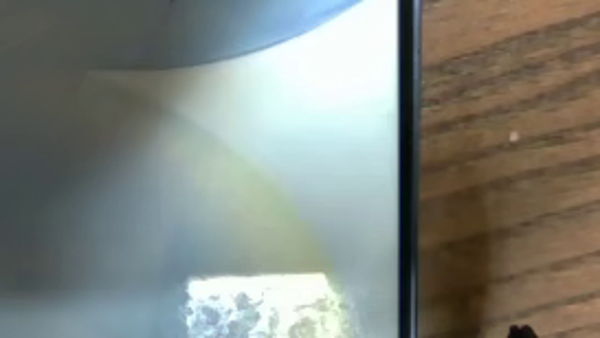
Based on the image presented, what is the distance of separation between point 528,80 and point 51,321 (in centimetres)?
6.6

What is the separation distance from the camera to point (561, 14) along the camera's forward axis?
0.294 ft

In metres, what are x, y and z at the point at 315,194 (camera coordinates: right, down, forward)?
(0.001, 0.003, 0.088)

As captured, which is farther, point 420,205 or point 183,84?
point 420,205

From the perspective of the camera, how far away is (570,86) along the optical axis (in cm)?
9.5

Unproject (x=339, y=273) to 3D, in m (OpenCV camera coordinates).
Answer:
(0.005, 0.013, 0.095)

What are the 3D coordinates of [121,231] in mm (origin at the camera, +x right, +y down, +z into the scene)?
(-21, 8, 84)

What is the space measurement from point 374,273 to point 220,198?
24 millimetres

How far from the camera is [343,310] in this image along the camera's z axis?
3.86 inches

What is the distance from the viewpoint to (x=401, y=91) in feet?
0.280

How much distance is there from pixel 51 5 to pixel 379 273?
53 millimetres

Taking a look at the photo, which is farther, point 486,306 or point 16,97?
point 486,306

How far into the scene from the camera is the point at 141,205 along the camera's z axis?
8.3 centimetres

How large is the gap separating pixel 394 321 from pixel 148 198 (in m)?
0.039

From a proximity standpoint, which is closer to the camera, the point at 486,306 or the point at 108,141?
the point at 108,141

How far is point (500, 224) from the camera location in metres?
0.102

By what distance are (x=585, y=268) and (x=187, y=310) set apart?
56mm

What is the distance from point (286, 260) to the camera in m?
0.092

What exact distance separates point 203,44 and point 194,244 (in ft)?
0.084

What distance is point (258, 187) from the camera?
3.37 inches

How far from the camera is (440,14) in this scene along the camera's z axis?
8.6 cm
